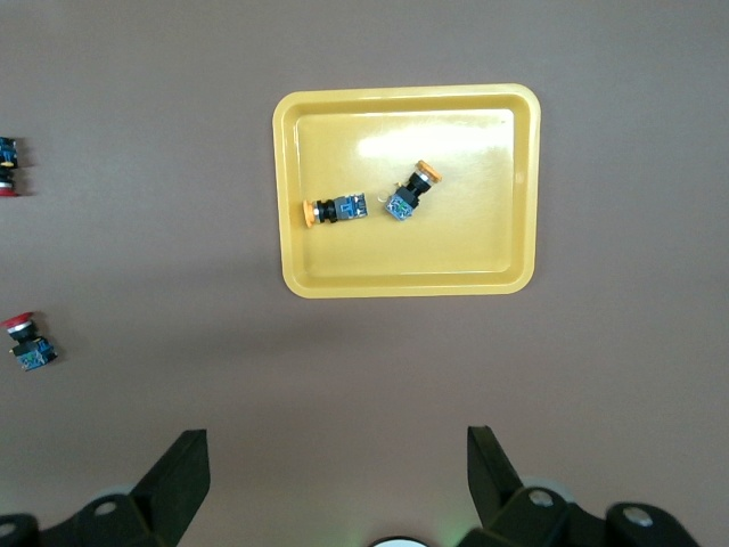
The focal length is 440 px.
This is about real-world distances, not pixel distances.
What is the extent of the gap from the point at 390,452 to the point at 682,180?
0.553 m

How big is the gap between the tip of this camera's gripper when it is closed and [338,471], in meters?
0.566

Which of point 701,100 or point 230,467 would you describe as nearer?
point 701,100

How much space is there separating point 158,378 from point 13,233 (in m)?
0.291

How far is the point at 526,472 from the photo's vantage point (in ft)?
2.174

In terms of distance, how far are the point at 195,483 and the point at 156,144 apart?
562 mm

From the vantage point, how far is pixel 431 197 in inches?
23.25

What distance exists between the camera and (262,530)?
0.702m

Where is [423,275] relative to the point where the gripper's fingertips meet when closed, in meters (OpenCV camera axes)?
(0.088, -0.060, 0.446)

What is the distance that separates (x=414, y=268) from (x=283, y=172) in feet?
0.710

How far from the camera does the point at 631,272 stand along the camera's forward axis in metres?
0.597

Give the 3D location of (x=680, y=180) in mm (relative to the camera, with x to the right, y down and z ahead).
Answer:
(410, -124, 570)

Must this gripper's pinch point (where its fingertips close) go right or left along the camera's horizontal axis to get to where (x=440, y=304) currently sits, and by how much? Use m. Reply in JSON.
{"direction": "right", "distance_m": 0.113}

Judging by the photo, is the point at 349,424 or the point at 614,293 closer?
the point at 614,293

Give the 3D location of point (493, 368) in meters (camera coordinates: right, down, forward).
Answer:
(0.182, 0.134, 0.632)

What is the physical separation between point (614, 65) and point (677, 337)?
0.378 meters

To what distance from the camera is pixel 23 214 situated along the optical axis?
2.024ft

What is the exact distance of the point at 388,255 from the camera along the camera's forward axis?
0.608 metres

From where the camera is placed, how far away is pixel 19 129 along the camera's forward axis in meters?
0.594

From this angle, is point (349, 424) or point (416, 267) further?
point (349, 424)

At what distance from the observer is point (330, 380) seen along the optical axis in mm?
646

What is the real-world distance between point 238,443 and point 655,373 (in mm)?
622

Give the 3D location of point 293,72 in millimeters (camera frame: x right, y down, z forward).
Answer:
(-95, -261, 565)

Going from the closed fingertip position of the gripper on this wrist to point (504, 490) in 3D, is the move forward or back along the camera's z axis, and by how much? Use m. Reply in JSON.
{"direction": "back", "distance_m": 0.050}

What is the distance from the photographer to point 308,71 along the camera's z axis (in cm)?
56.4
